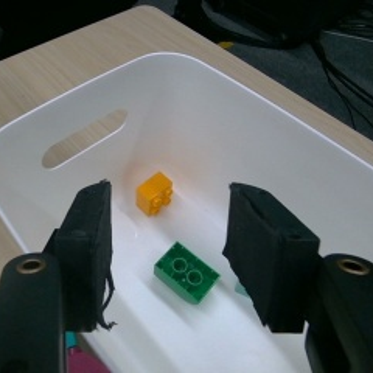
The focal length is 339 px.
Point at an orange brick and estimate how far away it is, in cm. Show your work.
Pixel: (156, 192)
Endpoints: (138, 208), (170, 181)
Apparent size = √((170 − 138)² + (208 − 181)²) = 42 px
Real size ≈ 4.2 cm
Distance = focal length × real size ÷ apparent size = 339 × 4.2 ÷ 42 = 33.9 cm
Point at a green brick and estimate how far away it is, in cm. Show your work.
Pixel: (187, 272)
Endpoints: (163, 256), (207, 291)
Apparent size = √((207 − 163)² + (291 − 256)²) = 56 px
Real size ≈ 4.6 cm
Distance = focal length × real size ÷ apparent size = 339 × 4.6 ÷ 56 = 27.8 cm
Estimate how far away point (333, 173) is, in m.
0.22
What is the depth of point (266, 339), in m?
0.28
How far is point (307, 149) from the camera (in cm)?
22.7
